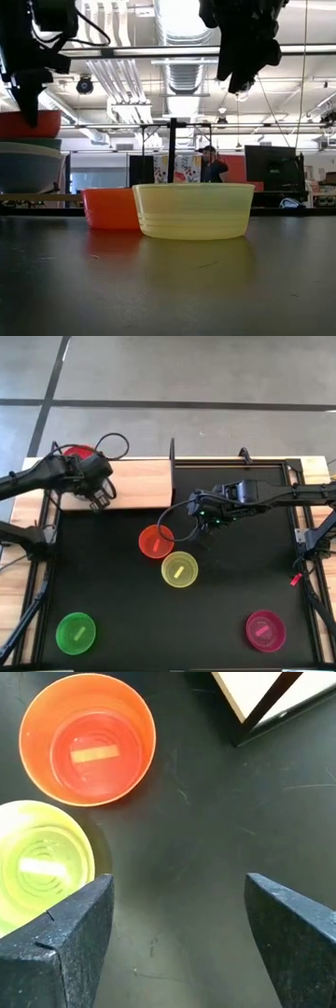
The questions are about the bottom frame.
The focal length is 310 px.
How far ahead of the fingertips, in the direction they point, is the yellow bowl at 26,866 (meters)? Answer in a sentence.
That'd be 0.169 meters.

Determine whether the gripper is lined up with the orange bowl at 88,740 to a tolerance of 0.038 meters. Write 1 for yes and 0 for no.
0

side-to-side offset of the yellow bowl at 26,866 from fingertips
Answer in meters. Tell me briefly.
Maybe 0.137 meters left.

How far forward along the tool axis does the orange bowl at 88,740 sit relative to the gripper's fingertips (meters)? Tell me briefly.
About 0.221 meters.

